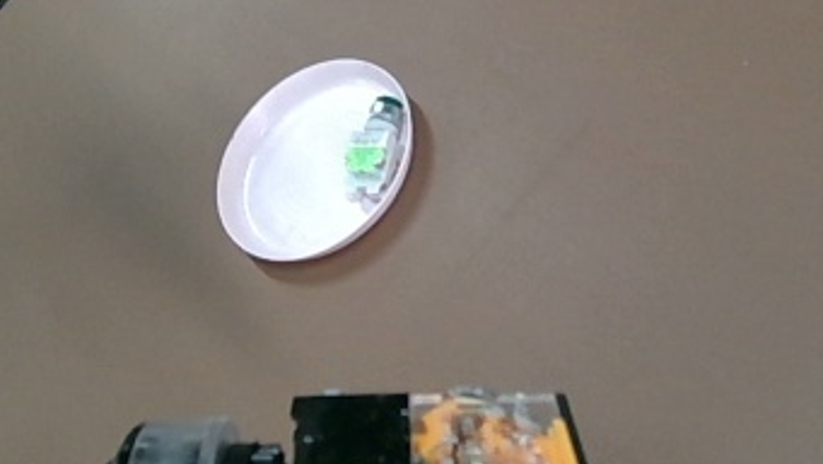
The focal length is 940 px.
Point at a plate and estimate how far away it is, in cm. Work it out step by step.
Location: (288, 211)
Endpoints: (236, 241), (396, 81)
Size in pixels = √((396 − 236)² + (241 − 81)²) = 226 px
Physical size ≈ 18.4 cm
Distance = focal length × physical size ÷ size in pixels = 940 × 18.4 ÷ 226 = 76.5 cm
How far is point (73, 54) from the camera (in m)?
1.02
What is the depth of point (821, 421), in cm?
51.4
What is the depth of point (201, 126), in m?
0.86
